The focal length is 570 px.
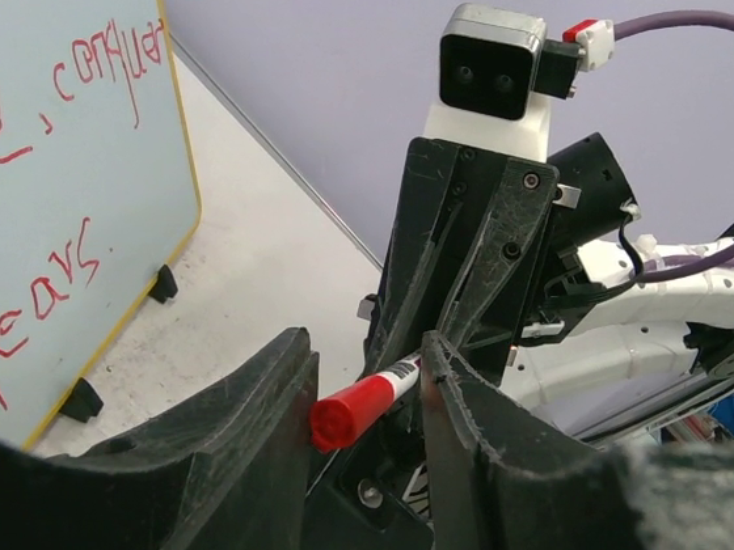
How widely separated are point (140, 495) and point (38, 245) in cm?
38.0

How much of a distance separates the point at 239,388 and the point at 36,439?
1.289ft

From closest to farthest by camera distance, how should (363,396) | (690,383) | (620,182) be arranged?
(363,396) → (620,182) → (690,383)

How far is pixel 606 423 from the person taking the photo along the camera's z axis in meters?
0.768

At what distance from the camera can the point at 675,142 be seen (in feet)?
2.177

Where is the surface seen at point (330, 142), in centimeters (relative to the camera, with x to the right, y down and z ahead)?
(-5.4, -20.0, 85.6)

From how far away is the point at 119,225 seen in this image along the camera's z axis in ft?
1.508

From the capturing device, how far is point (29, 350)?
0.376 meters

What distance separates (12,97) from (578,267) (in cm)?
36.1

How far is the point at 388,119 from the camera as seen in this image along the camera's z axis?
0.804 metres

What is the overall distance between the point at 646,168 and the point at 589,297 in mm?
396

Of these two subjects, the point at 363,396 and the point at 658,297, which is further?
the point at 658,297

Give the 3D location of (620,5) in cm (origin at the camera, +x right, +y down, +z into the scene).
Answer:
(28.9, -30.7, 63.3)

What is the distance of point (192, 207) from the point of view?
579mm

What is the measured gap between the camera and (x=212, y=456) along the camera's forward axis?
0.225ft

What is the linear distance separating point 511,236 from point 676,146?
1.816 ft

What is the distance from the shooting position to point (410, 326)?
21.7cm

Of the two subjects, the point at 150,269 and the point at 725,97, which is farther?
the point at 725,97

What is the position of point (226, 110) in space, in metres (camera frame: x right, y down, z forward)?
(-0.197, -0.231, 0.801)

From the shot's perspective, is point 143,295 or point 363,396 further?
point 143,295

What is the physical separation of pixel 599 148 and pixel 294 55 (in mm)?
620

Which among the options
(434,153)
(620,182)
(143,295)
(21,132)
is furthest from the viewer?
(143,295)

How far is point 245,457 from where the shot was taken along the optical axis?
80mm
